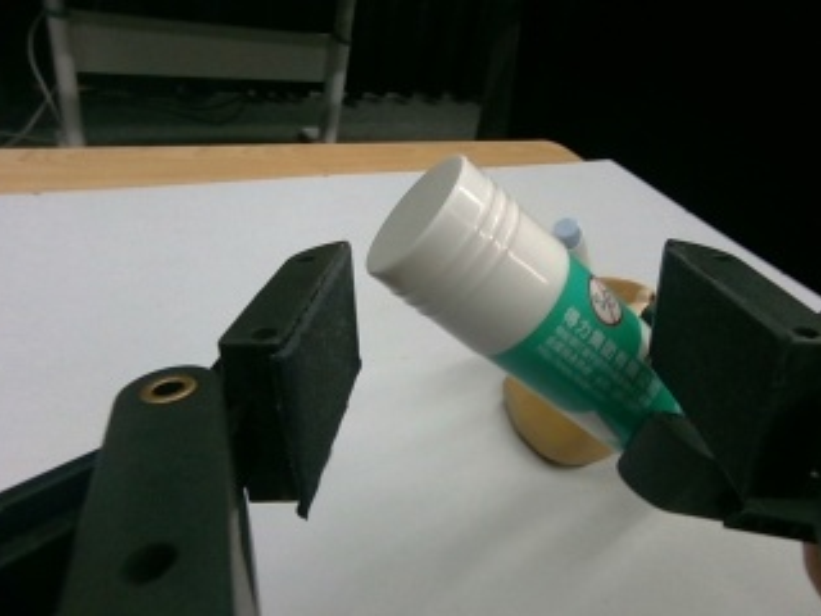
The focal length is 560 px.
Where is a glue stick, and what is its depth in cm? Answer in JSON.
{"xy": [465, 255], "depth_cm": 8.4}
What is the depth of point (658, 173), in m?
1.222
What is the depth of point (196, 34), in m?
1.528
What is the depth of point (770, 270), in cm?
58.7
